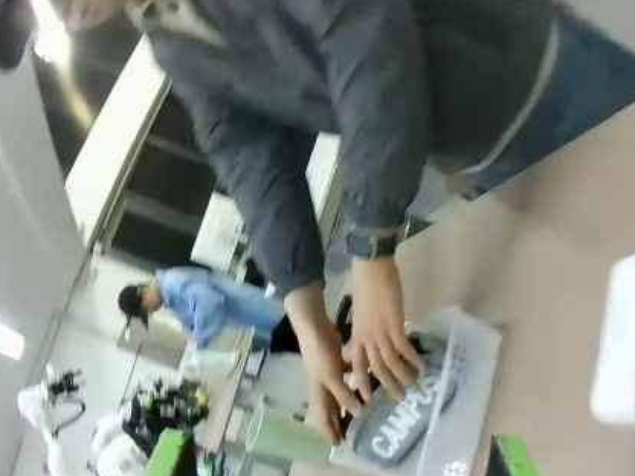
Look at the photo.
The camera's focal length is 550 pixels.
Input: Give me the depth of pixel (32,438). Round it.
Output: 4.8 meters
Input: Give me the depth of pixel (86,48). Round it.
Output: 5.4 meters
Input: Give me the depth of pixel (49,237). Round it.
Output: 4.1 meters
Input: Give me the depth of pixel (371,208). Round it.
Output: 0.6 meters
